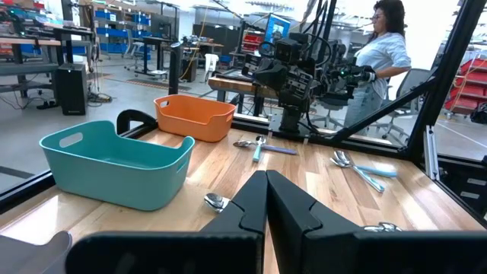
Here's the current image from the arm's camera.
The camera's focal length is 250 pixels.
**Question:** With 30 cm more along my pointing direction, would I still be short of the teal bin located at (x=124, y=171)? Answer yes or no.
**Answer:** no

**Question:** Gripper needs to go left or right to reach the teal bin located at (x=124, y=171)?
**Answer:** left

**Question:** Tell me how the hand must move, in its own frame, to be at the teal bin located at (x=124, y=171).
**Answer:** left by 17.5 cm, down by 10.0 cm, forward by 20.2 cm

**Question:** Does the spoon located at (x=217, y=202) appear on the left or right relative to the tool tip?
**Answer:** left

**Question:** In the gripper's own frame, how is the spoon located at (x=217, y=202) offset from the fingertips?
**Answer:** left by 5.4 cm, down by 16.7 cm, forward by 23.2 cm

